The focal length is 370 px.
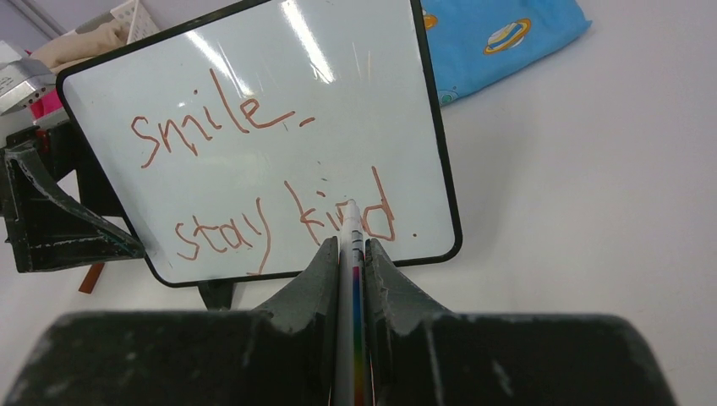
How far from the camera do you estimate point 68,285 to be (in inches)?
17.31

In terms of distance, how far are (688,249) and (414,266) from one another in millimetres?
196

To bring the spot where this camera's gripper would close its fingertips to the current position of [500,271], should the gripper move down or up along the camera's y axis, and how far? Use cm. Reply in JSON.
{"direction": "down", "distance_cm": 3.6}

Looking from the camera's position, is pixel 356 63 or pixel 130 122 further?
pixel 130 122

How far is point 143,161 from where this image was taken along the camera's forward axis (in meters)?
0.304

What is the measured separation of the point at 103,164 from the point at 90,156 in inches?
0.50

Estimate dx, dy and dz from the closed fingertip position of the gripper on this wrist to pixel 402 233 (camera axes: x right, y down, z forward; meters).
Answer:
(0.036, 0.005, 0.129)

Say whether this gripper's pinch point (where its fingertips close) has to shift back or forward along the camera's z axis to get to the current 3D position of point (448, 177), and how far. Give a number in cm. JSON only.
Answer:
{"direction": "forward", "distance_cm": 10.3}

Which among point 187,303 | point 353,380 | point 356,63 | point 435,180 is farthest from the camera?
point 187,303

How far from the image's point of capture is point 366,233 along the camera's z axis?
285mm

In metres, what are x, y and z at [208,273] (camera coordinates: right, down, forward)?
(-0.138, 0.064, 0.339)

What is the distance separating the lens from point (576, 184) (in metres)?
0.308

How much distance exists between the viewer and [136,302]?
391 millimetres

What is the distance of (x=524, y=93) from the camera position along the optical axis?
376 mm

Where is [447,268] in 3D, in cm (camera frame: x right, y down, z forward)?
(7.6, 5.4, 30.5)

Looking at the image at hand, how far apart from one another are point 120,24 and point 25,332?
504 mm

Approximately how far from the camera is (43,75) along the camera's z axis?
28.0 cm

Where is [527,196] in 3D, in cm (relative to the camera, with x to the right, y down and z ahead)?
(14.7, -0.7, 31.5)

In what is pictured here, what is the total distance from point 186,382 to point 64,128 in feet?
1.292

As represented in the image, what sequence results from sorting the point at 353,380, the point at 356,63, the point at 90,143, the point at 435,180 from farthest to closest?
the point at 90,143 → the point at 435,180 → the point at 356,63 → the point at 353,380

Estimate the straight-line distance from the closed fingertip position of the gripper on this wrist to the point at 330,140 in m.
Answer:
0.128

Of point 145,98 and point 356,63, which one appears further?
point 145,98

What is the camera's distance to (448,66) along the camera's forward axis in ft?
1.312

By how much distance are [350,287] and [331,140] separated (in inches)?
6.45

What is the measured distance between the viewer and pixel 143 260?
16.55 inches

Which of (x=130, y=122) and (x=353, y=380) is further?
(x=130, y=122)
